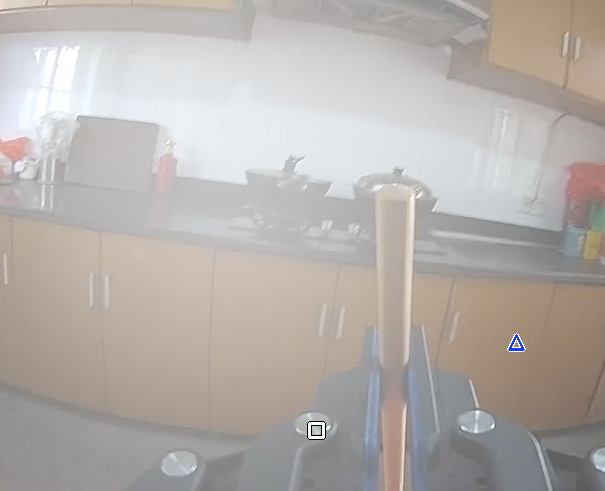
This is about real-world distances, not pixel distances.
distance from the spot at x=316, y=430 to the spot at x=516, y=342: 1.57 meters
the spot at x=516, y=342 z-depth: 1.41 meters
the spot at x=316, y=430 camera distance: 0.08 meters
